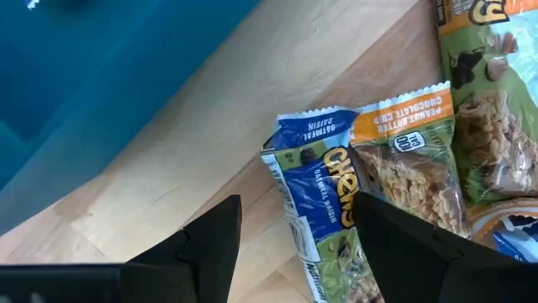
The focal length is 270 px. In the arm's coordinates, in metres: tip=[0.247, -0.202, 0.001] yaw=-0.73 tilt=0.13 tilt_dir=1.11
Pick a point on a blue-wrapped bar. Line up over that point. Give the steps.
Blue-wrapped bar: pixel (319, 189)
Where the gripper would land: (296, 202)
Gap right in the picture ~ 0.008 m
Gap up in the picture ~ 0.009 m
Picture right, in the arm's axes = (cos(yaw), sin(yaw)) = (cos(-0.73), sin(-0.73)) = (0.745, -0.667)
Picture up, in the arm's axes = (-sin(yaw), cos(yaw)) = (0.667, 0.745)
Move = gap right * picture right + gap up * picture up = 0.008 * (0.745, -0.667) + 0.009 * (0.667, 0.745) = (0.012, 0.001) m
New position = tip + move = (0.247, -0.202) + (0.012, 0.001) = (0.259, -0.201) m
Distance to move = sqrt(0.012**2 + 0.001**2) = 0.012 m
Already lined up (within 0.02 m)? 0.012 < 0.02, so yes
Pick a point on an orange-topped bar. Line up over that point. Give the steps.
Orange-topped bar: pixel (408, 156)
Where the gripper would land: (296, 202)
Gap right in the picture ~ 0.041 m
Gap up in the picture ~ 0.020 m
Picture right, in the arm's axes = (cos(yaw), sin(yaw)) = (cos(-0.73), sin(-0.73)) = (0.745, -0.667)
Picture up, in the arm's axes = (-sin(yaw), cos(yaw)) = (0.667, 0.745)
Move = gap right * picture right + gap up * picture up = 0.041 * (0.745, -0.667) + 0.020 * (0.667, 0.745) = (0.044, -0.012) m
New position = tip + move = (0.247, -0.202) + (0.044, -0.012) = (0.291, -0.214) m
Distance to move = sqrt(0.044**2 + (-0.012)**2) = 0.046 m
Already lined up (within 0.02 m)? 0.046 >= 0.02, so no
